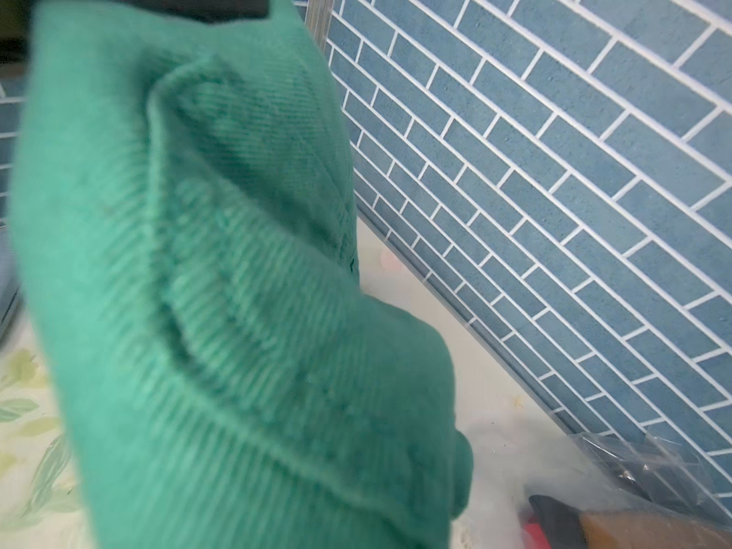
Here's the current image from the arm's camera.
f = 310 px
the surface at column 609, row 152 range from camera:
0.423 m
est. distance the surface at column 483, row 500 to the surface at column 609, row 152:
0.482 m
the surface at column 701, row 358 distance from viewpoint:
0.425 m
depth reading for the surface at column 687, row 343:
0.430 m
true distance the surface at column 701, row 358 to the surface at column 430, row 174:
0.464 m
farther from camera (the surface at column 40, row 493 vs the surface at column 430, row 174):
The surface at column 430, row 174
